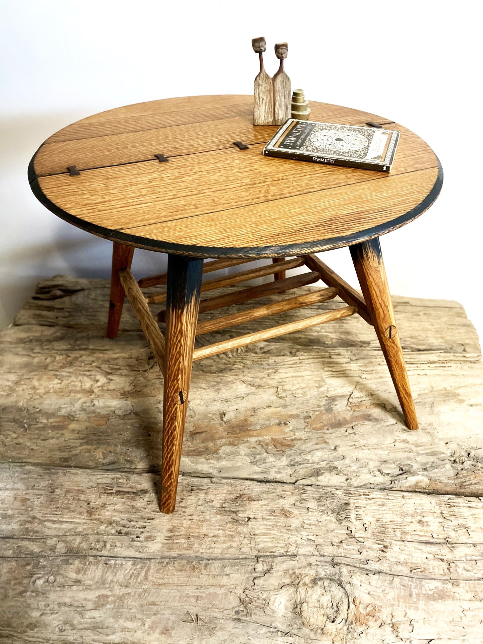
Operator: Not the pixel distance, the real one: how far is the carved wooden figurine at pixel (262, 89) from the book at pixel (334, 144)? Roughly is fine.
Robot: roughly 0.16m
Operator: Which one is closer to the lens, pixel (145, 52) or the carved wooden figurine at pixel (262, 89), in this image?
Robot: the carved wooden figurine at pixel (262, 89)
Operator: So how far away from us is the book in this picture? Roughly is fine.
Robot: roughly 1.11m
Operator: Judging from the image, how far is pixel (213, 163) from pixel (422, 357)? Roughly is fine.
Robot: roughly 0.57m
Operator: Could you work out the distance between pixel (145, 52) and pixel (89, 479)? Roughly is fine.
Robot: roughly 0.77m
